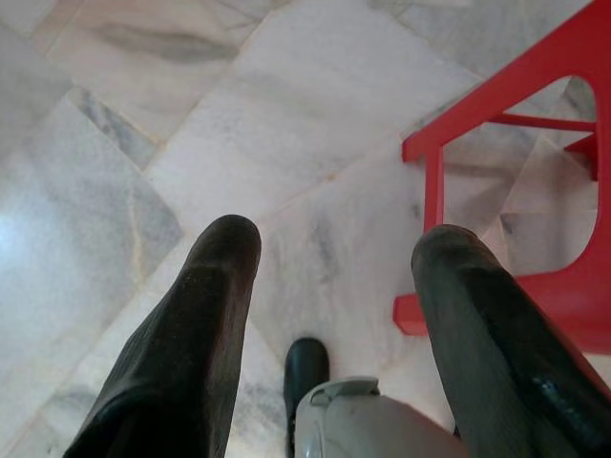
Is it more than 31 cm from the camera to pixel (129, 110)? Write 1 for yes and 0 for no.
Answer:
1
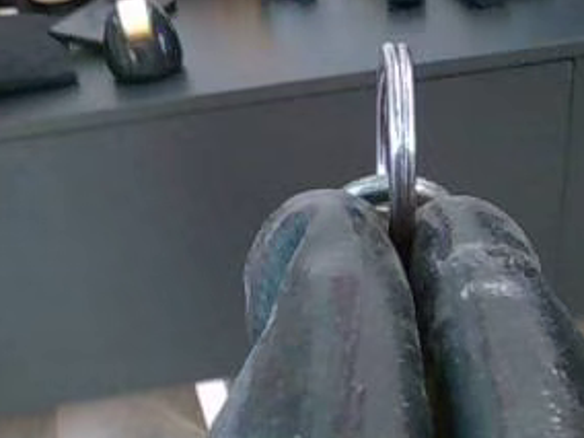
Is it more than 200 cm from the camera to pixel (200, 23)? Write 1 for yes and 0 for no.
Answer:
0
